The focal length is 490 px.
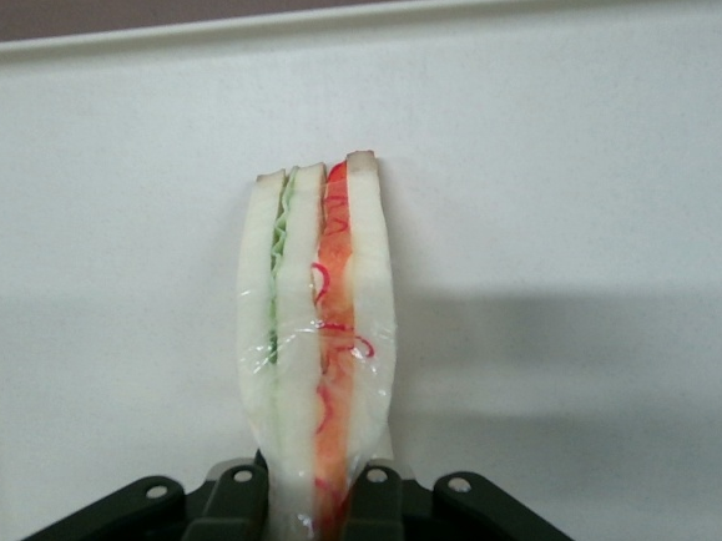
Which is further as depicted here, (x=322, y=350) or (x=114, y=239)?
(x=114, y=239)

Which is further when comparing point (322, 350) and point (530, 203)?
point (530, 203)

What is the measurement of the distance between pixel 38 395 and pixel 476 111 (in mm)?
239

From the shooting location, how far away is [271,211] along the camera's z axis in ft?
0.52

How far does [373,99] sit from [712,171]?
133mm

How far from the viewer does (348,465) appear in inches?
4.63

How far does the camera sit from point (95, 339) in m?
0.22

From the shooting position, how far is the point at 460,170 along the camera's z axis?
195 mm

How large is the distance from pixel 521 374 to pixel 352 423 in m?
0.11

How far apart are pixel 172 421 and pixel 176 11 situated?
0.18 metres

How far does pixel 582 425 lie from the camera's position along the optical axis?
0.661ft

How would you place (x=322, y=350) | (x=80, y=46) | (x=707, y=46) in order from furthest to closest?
(x=80, y=46), (x=707, y=46), (x=322, y=350)

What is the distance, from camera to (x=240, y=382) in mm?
130

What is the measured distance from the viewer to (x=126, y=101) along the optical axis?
206 mm

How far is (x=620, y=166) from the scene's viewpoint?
0.19m

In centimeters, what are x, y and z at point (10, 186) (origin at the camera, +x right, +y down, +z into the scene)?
(-15.9, -3.8, 21.6)

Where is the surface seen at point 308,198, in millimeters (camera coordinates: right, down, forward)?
(-17, -23, 159)

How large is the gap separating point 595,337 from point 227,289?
6.13 inches

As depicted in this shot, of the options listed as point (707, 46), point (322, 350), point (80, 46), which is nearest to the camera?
point (322, 350)

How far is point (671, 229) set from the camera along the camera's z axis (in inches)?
7.46

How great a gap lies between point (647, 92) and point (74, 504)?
0.31 meters

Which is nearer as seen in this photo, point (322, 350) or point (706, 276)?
point (322, 350)

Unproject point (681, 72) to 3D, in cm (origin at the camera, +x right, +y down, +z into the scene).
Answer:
(12.0, -7.4, 18.4)
